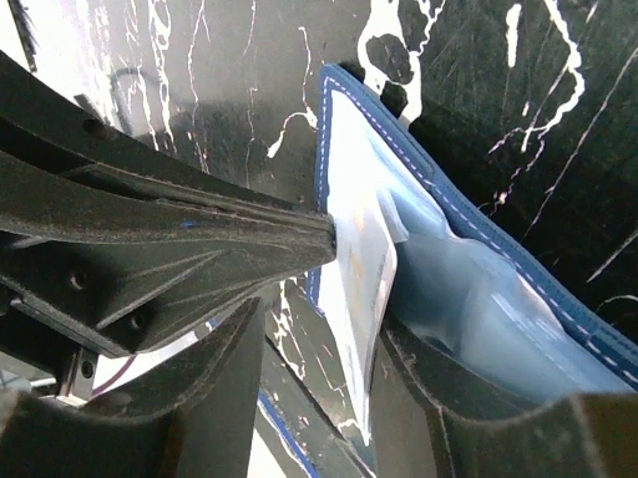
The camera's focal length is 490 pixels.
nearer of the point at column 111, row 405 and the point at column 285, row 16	point at column 111, row 405
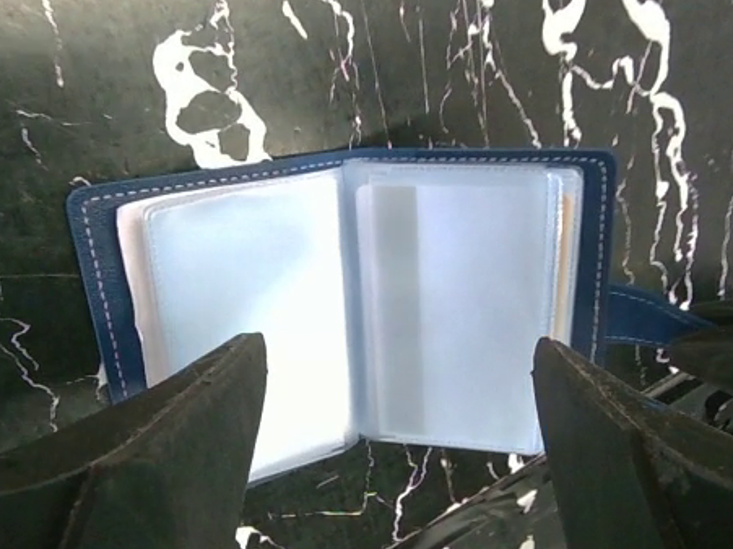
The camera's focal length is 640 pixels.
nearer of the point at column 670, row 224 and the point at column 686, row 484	point at column 686, row 484
